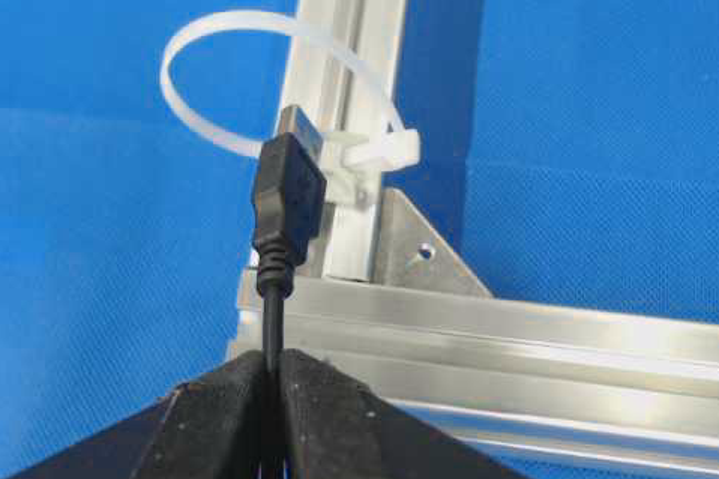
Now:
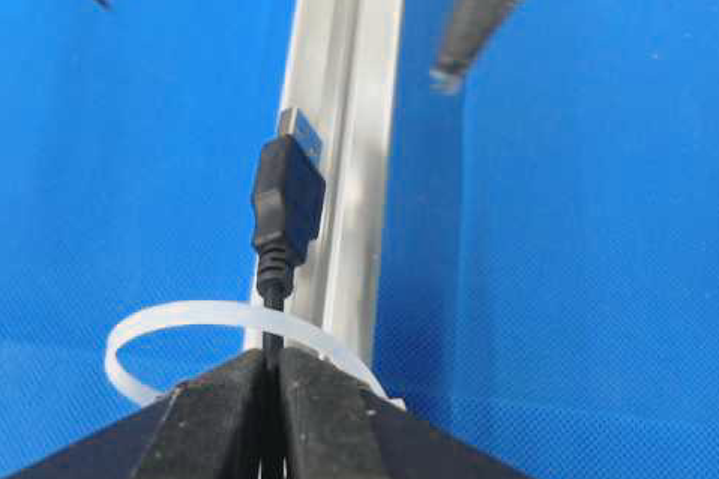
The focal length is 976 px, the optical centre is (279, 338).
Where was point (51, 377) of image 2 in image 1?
[116, 147]
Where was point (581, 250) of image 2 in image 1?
[594, 38]
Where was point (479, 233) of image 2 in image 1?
[501, 25]
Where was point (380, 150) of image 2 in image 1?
out of view
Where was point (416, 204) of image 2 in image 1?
[443, 1]
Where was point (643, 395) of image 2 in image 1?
[645, 159]
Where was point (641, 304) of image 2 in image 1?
[648, 83]
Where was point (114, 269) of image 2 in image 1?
hidden
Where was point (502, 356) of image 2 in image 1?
[517, 128]
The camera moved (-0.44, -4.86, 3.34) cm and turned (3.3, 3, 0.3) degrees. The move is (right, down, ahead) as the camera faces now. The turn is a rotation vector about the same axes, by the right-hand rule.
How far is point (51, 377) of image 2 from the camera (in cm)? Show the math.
In image 1: (116, 147)
Lens distortion: small
Without the rotation = (116, 147) rotated by (-3.3, -3, -0.3) degrees = (64, 204)
Disparity in y = 204 - 377 = -173 px
Pixels from centre = 204 - 338 = -134 px
Depth = (focal length × move down - pixels from centre × move ahead) / disparity = (976 × (-4.86) - (-134) × 3.34) / (-173) = (-4743.36 - (-447.56)) / (-173) = -4295.8 / (-173) = 24.8 cm
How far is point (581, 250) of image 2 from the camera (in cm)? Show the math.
In image 1: (594, 38)
Lens distortion: small
Without the rotation = (594, 38) rotated by (-3.3, -3, -0.3) degrees = (533, 101)
Disparity in y = 101 - 250 = -149 px
Pixels from centre = 101 - 338 = -237 px
Depth = (focal length × move down - pixels from centre × move ahead) / disparity = (976 × (-4.86) - (-237) × 3.34) / (-149) = (-4743.36 - (-791.58)) / (-149) = -3951.78 / (-149) = 26.5 cm
